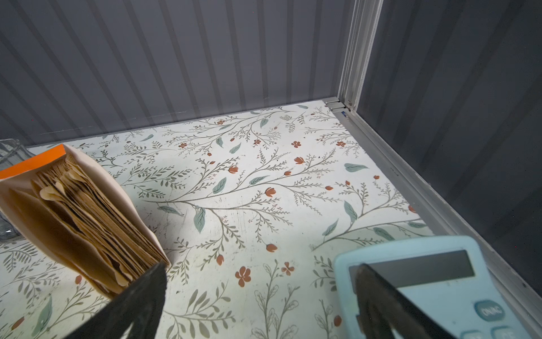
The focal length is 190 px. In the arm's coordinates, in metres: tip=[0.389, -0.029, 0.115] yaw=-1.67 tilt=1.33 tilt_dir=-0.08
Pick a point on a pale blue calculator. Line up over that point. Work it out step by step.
Pale blue calculator: at (434, 282)
Where the gripper would land: (268, 328)
Offset right in the picture ≈ 0.131 m
Offset up in the picture ≈ 0.017 m
Picture right, in the arm's axes = (cos(yaw), sin(yaw)) = (cos(-1.67), sin(-1.67)) = (-0.099, -0.995)
Picture up, in the arm's axes = (-sin(yaw), cos(yaw)) = (0.995, -0.099)
Move = offset right × picture right + offset up × picture up = 0.131 × (-0.099, -0.995) + 0.017 × (0.995, -0.099) = (0.004, -0.132) m
Goal = tip + move = (0.389, -0.029) + (0.004, -0.132) = (0.393, -0.161) m
Length of the move = √(0.004² + (-0.132)²) = 0.132 m
Lined up before moving (within 0.02 m)? 0.132 ≥ 0.02, so no
